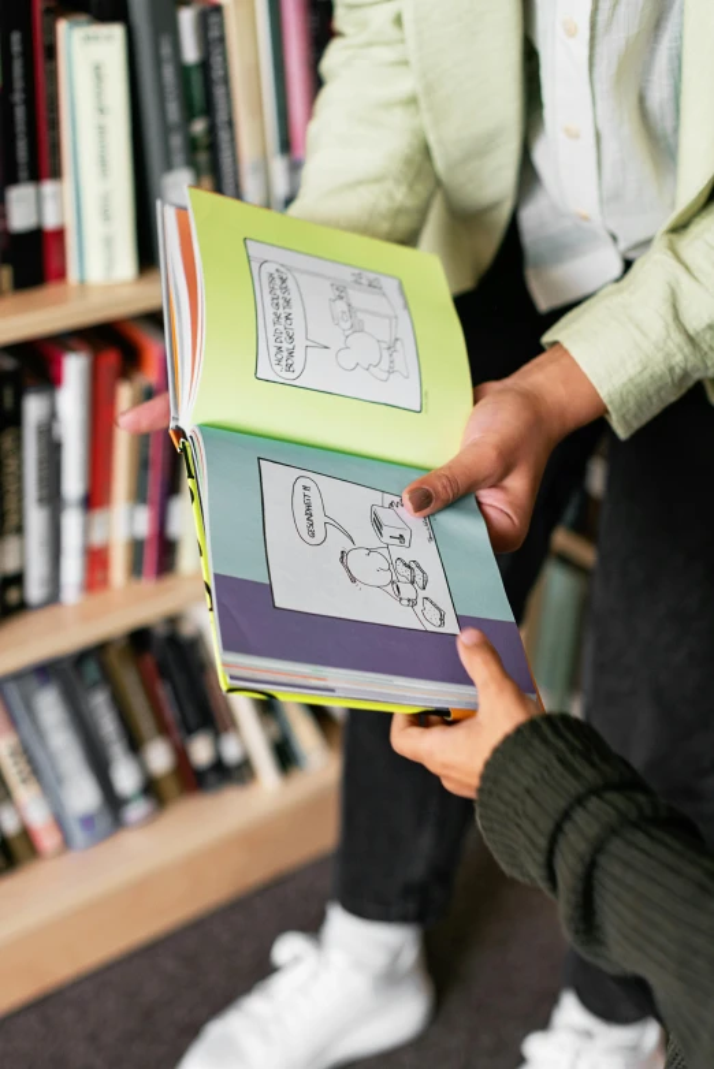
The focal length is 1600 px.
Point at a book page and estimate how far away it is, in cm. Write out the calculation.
Position in the image: (326, 338)
Edge pixels: (194, 248), (463, 425)
Apparent size = √((463 - 194)² + (425 - 248)²) = 322 px
True size ≈ 22.1 cm
Distance from the camera = focal length × true size / apparent size = 1600 × 22.1 / 322 = 109.8 cm
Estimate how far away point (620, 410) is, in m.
1.107
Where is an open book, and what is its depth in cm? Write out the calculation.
Position in the image: (323, 461)
Edge pixels: (249, 207), (393, 707)
Apparent size = √((393 - 249)² + (707 - 207)²) = 520 px
True size ≈ 34.1 cm
Distance from the camera = focal length × true size / apparent size = 1600 × 34.1 / 520 = 104.9 cm
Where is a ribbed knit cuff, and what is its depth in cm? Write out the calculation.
Position in the image: (543, 792)
Edge pixels: (498, 861), (586, 725)
Apparent size = √((586 - 498)² + (861 - 725)²) = 162 px
True size ≈ 9.6 cm
Distance from the camera = focal length × true size / apparent size = 1600 × 9.6 / 162 = 94.8 cm
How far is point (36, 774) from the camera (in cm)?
155.0
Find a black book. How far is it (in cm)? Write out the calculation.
Position in the image: (107, 738)
Edge pixels: (74, 658), (140, 823)
Apparent size = √((140 - 74)² + (823 - 658)²) = 178 px
True size ≈ 17.5 cm
Distance from the camera = focal length × true size / apparent size = 1600 × 17.5 / 178 = 157.3 cm
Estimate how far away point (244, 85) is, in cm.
139.0
